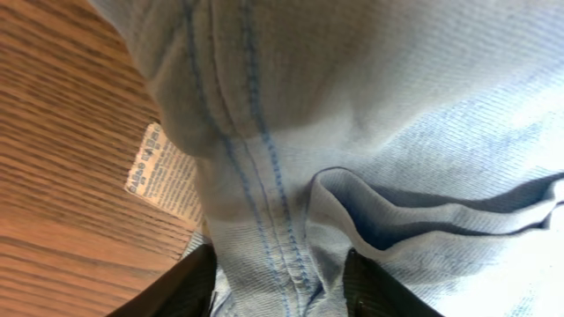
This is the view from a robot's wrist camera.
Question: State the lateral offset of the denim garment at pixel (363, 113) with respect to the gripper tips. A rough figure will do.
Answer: For the denim garment at pixel (363, 113): 2 centimetres to the right.

